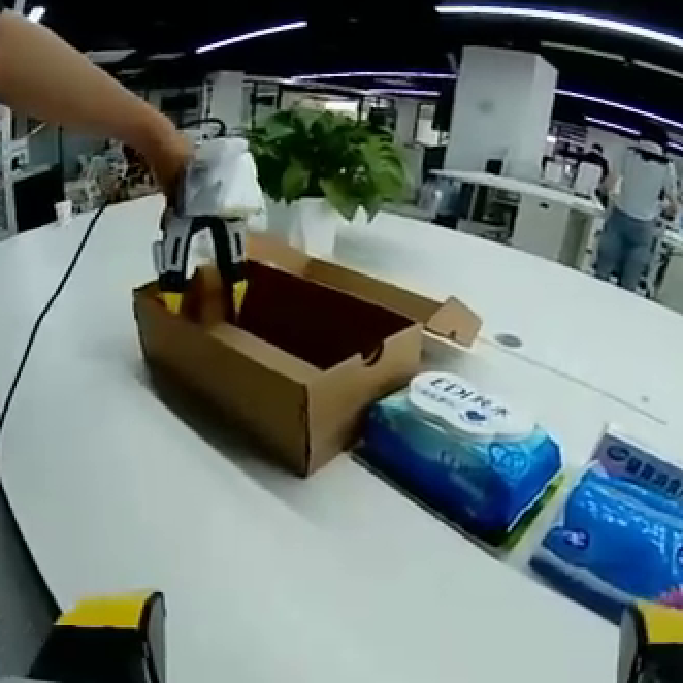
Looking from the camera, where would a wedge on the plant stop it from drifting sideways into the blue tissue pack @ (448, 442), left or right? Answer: Right.
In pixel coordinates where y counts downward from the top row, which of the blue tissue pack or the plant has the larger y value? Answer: The blue tissue pack.
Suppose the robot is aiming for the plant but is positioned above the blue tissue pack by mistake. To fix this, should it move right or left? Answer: Left.
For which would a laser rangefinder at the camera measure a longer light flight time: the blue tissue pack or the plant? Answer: The plant.
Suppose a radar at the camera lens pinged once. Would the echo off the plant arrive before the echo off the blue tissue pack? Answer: No.
